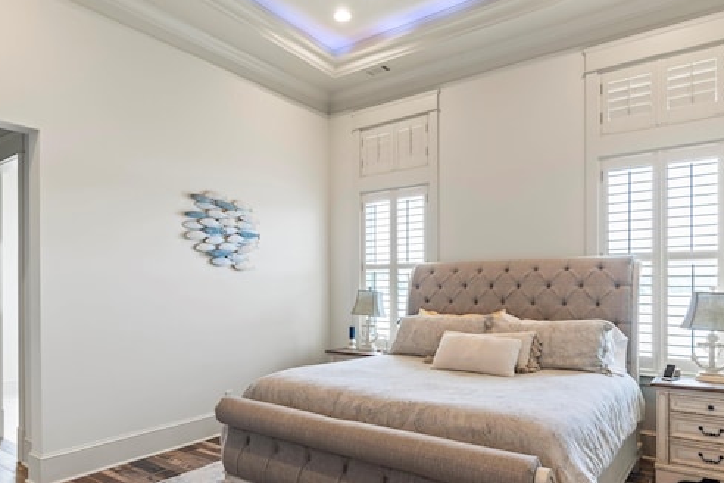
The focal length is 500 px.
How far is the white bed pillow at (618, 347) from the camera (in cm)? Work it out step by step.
Edge pixels: (619, 328), (617, 373)
Physical size: about 31.7 cm
Size in the image = sqrt((619 - 617)^2 + (373 - 328)^2) = 45 px
Distance = focal length * physical size / size in the image = 500 * 31.7 / 45 = 352.2 cm
